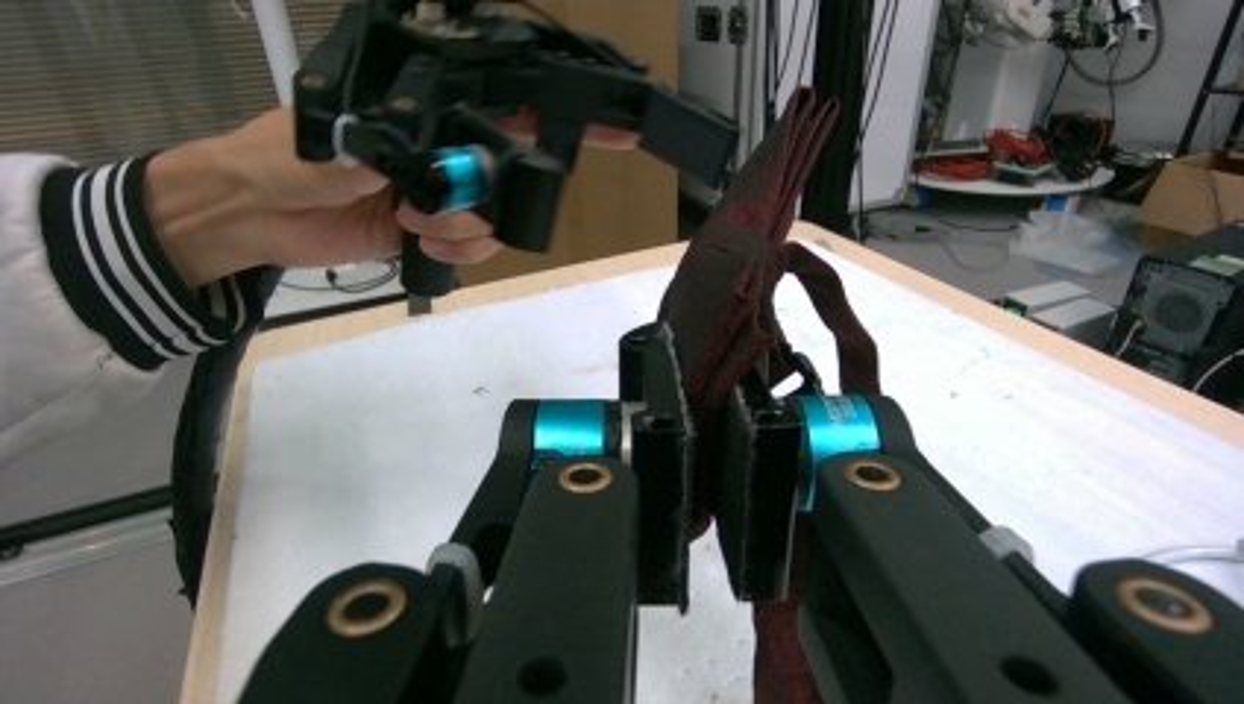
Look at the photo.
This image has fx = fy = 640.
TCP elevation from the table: 17.0 cm
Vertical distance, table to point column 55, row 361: 11.4 cm
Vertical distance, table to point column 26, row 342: 12.4 cm
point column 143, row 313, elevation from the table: 12.8 cm
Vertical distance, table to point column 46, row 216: 16.7 cm
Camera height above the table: 23.1 cm
